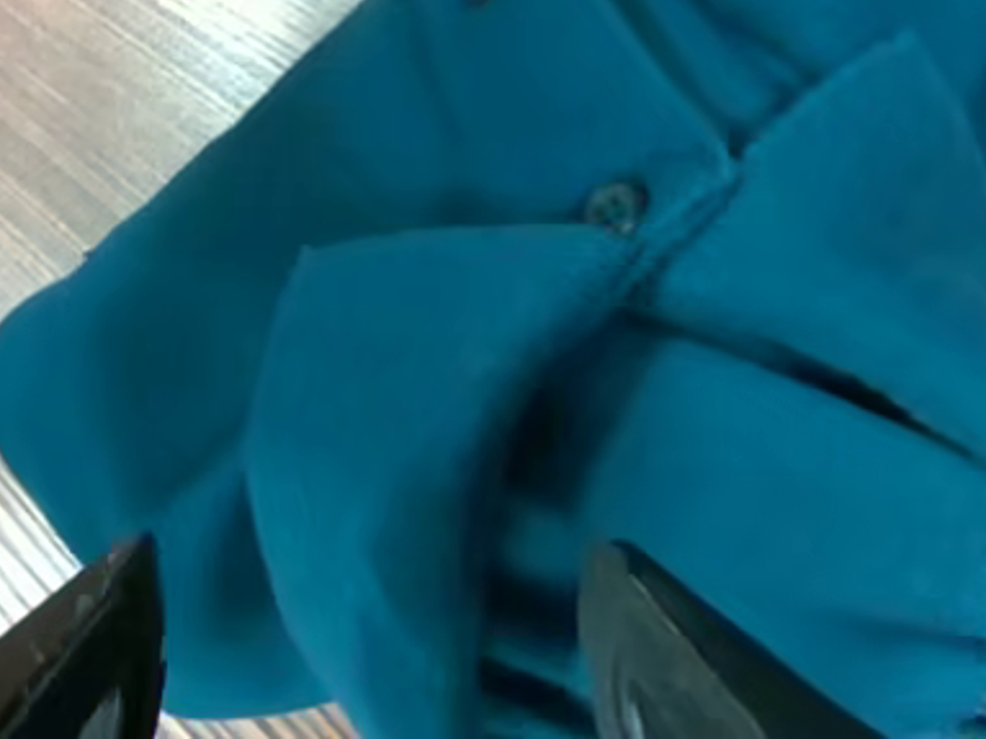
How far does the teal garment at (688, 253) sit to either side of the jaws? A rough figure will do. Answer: Right by 6 centimeters
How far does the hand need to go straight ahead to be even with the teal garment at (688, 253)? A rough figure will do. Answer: 9 centimeters
